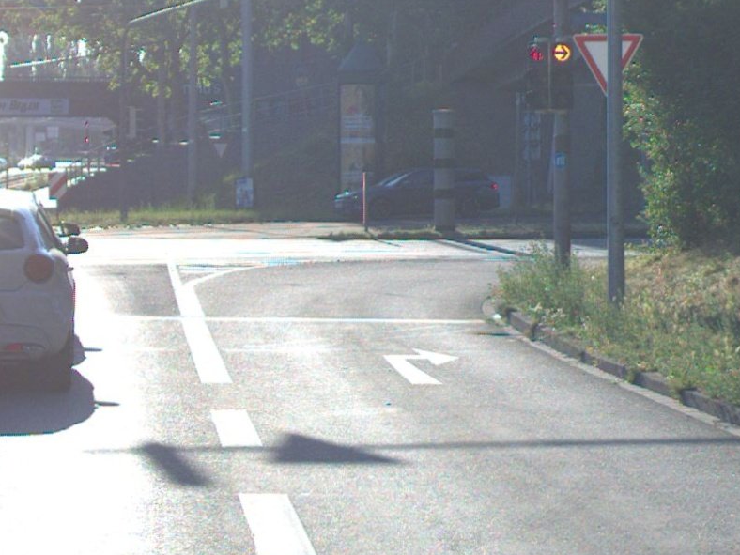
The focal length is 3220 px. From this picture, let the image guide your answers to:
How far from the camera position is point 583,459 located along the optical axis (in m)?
18.5

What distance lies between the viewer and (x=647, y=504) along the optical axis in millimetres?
15956

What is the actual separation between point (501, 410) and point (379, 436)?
86.7 inches

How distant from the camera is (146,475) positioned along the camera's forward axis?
56.3 feet

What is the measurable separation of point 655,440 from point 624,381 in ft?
18.7

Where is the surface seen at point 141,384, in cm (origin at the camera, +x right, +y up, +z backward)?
(-175, -82, -2469)

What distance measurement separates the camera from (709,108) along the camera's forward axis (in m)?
41.0

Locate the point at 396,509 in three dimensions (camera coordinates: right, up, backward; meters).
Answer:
(0.13, -1.12, -15.60)

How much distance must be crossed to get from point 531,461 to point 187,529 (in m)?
4.05

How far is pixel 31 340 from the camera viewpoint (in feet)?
77.6

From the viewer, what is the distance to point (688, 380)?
2445 centimetres

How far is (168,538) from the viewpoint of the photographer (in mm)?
14119

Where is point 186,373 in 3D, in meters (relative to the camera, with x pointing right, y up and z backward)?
(-1.47, -0.77, -25.85)

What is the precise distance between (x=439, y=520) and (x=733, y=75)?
2533 cm

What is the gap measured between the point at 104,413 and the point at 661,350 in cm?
697

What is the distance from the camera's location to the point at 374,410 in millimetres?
22083

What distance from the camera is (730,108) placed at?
40.5m
